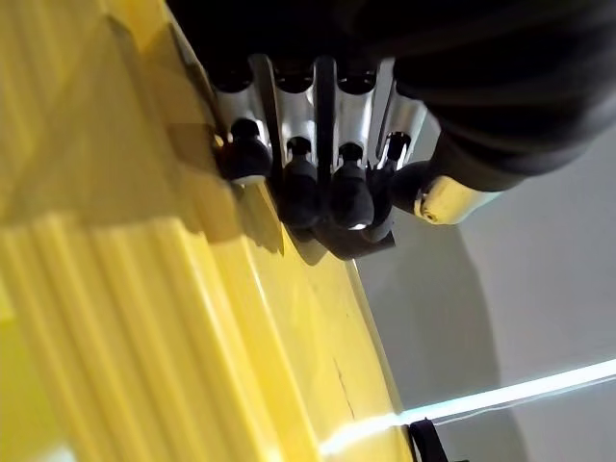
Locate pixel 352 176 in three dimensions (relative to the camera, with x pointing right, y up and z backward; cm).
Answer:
(1.4, 2.5, -10.3)

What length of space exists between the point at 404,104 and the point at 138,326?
0.098 meters

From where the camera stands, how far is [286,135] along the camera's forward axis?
0.100m

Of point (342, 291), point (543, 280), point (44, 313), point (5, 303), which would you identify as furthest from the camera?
point (543, 280)

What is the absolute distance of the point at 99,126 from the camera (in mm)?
64

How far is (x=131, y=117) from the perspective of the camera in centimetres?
6.4

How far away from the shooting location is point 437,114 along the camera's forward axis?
66 mm

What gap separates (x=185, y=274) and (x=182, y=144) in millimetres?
31

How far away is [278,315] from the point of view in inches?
3.54

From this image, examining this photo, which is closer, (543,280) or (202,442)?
(202,442)

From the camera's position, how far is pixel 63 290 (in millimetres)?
63

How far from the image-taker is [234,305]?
76 millimetres

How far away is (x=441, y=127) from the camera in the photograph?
7.1cm

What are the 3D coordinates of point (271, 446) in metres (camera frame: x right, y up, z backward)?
(-0.010, -0.046, -0.070)

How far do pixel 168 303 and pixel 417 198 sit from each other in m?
0.084

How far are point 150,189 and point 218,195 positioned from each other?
0.017 metres

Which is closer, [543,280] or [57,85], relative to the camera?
[57,85]

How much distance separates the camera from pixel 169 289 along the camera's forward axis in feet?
0.214

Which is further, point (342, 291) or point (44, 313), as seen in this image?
point (342, 291)

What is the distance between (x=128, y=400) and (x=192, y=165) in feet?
0.178

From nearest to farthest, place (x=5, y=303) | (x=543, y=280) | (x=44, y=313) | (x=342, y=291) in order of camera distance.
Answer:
(x=44, y=313), (x=5, y=303), (x=342, y=291), (x=543, y=280)

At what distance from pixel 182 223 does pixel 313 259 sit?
121 mm

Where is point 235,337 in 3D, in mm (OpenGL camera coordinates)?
(-18, -21, -71)
